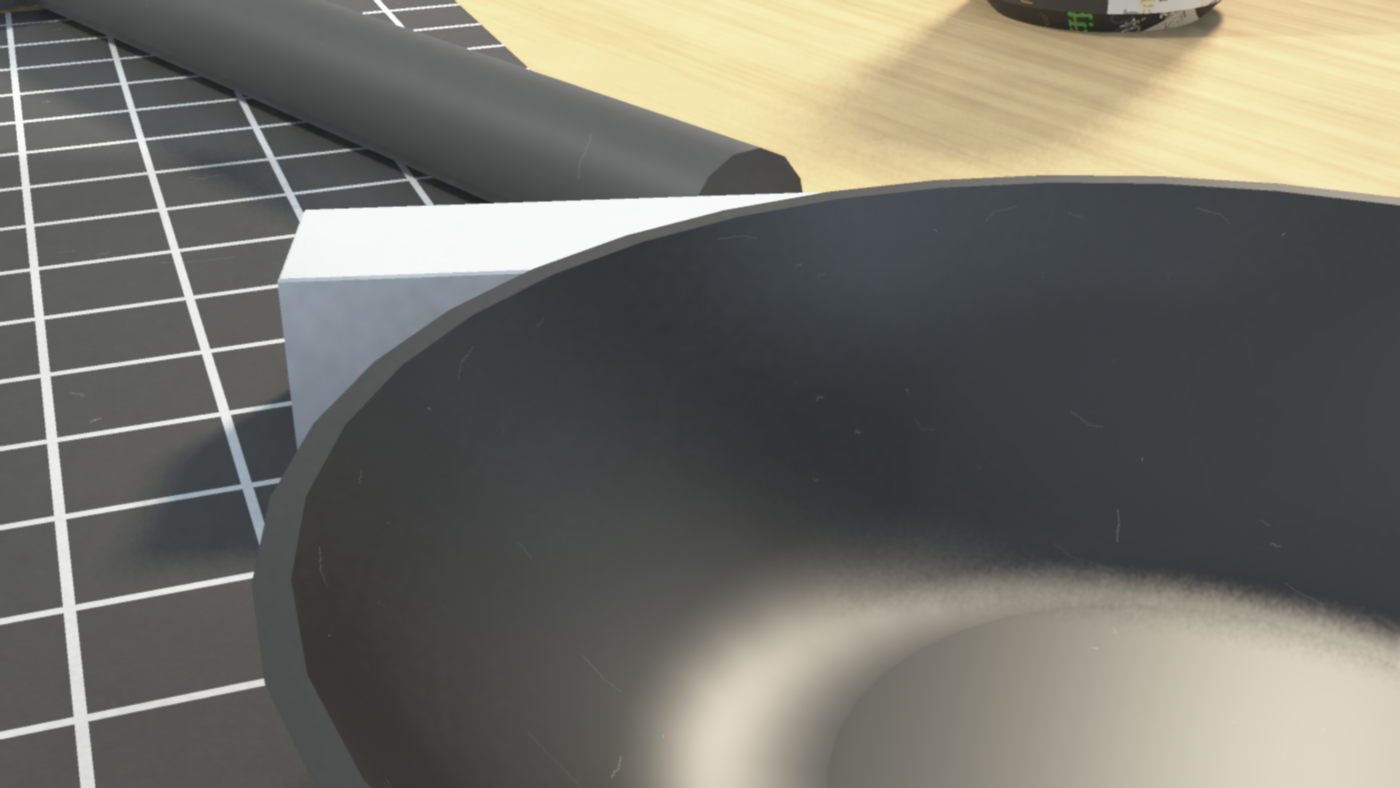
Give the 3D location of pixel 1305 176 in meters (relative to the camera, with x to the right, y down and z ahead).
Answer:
(0.116, -0.042, 0.348)

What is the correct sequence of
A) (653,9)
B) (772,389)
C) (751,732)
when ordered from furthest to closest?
(653,9) > (772,389) > (751,732)

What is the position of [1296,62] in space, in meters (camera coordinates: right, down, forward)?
(0.138, -0.077, 0.423)

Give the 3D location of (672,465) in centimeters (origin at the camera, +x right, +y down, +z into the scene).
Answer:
(-0.3, 0.8, 20.1)

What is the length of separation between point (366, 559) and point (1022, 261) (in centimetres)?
10.0

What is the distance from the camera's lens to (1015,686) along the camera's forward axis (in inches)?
7.30

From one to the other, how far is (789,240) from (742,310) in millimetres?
11

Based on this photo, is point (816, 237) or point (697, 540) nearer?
point (697, 540)

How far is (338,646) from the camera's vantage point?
14.3 cm

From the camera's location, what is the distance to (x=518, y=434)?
0.19 m

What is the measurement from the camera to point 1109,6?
0.44 m

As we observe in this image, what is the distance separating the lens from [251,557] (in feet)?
0.72

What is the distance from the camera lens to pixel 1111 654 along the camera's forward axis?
0.19 m

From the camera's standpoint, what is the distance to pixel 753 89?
16.05 inches

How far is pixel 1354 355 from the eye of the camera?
0.708 feet

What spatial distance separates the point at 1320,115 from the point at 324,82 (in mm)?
206

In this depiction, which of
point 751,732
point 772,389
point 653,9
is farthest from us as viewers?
point 653,9

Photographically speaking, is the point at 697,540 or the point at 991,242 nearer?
the point at 697,540

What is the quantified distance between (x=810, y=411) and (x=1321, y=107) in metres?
0.22

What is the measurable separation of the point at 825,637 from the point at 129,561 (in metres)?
0.09

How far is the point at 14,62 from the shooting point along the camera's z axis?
43.0 centimetres

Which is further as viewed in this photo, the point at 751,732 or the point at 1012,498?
the point at 1012,498
